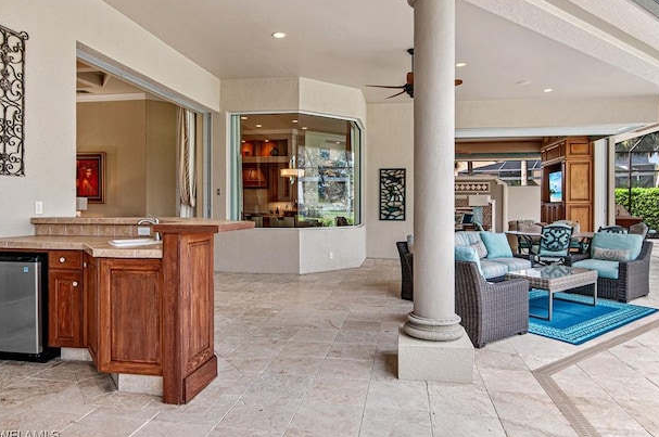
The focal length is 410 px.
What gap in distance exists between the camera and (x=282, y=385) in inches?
110

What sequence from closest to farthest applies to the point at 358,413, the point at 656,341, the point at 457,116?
1. the point at 358,413
2. the point at 656,341
3. the point at 457,116

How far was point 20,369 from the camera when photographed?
3035 mm

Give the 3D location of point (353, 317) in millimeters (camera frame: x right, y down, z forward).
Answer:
(258, 1066, 4459)

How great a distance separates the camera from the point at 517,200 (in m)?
13.6

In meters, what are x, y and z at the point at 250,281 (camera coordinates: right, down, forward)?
(-1.25, 0.99, 6.54)

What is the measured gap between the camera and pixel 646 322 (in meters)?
4.37

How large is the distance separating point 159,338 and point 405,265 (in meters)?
3.34

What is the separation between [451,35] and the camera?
9.51 ft

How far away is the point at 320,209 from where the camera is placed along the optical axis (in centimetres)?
746

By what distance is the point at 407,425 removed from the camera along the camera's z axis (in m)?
2.28

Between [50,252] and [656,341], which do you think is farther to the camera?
[656,341]

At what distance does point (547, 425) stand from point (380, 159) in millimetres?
7058

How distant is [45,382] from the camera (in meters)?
2.82

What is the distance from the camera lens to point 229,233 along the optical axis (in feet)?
24.1

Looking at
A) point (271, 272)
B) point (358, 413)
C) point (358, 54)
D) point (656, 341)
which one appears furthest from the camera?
point (271, 272)

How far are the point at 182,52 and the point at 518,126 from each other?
6.71 meters

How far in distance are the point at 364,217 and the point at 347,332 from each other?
490 cm

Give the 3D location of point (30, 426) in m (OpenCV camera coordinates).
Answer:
(-1.62, 1.13, 2.25)

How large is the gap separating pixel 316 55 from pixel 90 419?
209 inches

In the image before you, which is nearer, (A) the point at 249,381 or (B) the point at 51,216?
(A) the point at 249,381

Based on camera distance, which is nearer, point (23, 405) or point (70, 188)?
point (23, 405)

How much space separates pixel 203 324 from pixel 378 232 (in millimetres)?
6419
